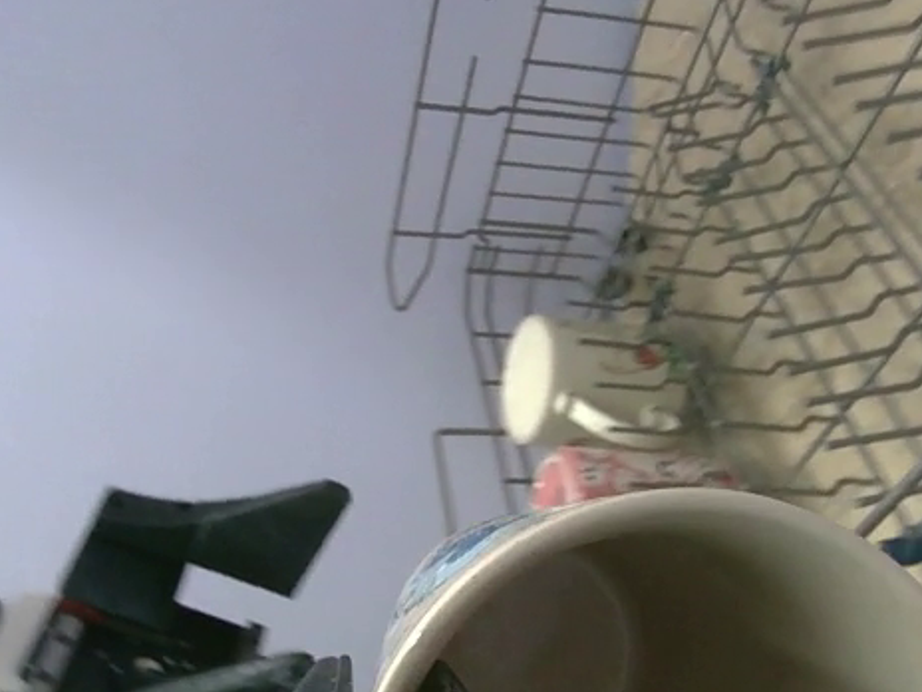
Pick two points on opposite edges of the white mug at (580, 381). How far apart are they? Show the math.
Real size ≈ 14.5 cm
Edges: (502, 378), (684, 385)
Apparent size = √((684 - 502)² + (385 - 378)²) = 182 px
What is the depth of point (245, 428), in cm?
78.9
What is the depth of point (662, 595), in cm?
17.6
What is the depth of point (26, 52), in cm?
73.7
